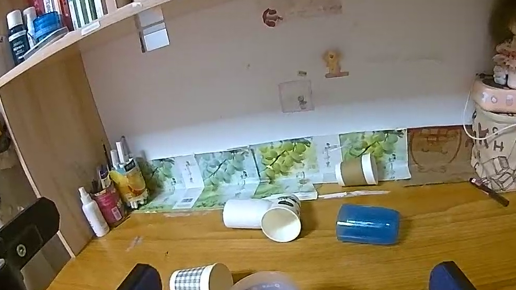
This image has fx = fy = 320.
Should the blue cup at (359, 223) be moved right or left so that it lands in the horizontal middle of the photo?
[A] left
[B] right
A
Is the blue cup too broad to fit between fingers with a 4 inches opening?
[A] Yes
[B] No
B
